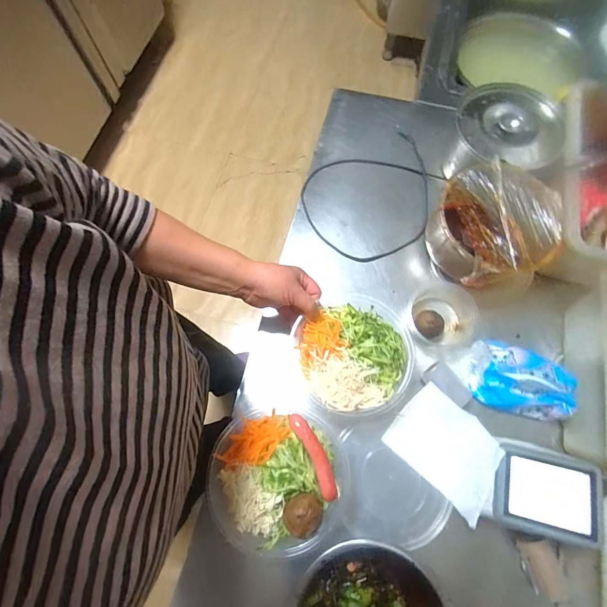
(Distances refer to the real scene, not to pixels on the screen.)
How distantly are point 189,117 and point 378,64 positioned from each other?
1150mm

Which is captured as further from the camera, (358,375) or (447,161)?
(447,161)

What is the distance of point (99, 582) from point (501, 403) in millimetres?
485

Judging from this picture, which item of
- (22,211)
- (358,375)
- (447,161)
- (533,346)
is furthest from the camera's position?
(447,161)

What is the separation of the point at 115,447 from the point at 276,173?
64.29 inches

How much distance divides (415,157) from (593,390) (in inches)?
18.40

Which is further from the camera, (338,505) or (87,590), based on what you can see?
(338,505)

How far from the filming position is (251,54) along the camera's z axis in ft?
7.357

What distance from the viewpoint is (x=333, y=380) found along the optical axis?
17.36 inches

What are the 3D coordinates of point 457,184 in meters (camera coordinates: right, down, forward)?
(0.230, -0.178, 0.498)

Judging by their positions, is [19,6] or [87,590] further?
[19,6]

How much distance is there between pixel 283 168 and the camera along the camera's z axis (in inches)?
65.66

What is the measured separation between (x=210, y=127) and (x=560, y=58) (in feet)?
5.229

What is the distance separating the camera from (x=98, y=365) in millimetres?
206

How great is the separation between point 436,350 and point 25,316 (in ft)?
1.634

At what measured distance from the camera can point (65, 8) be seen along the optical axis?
4.654 ft

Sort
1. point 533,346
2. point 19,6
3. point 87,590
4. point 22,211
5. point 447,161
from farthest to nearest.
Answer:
1. point 19,6
2. point 447,161
3. point 533,346
4. point 87,590
5. point 22,211

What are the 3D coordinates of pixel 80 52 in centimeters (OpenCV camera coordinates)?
(-103.9, -117.2, 155.5)

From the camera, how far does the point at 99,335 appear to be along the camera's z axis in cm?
20.8

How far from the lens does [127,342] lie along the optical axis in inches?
8.92

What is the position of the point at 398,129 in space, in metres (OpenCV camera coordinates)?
(0.185, -0.341, 0.654)

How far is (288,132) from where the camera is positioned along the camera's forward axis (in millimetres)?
1769

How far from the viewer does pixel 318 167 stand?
0.640 metres
